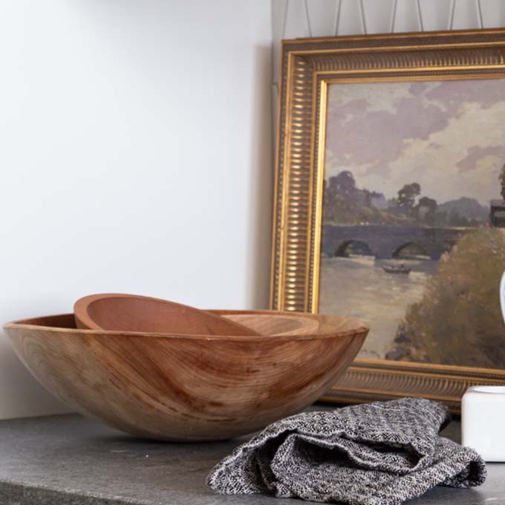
Need to know the nearer one: the gray knit dish towel or the surface at (350, 79).
=> The gray knit dish towel
Which of these is closer to the viewer: the surface at (325, 249) or the surface at (414, 453)?
=> The surface at (414, 453)
Tell me the distance from the viewpoint to the surface at (136, 116). Report lengths in m.
=> Approx. 2.12 metres
For the log: distance between the surface at (414, 453) and the gray knit dish towel near (353, 455), in m?
=> Approx. 0.06 metres
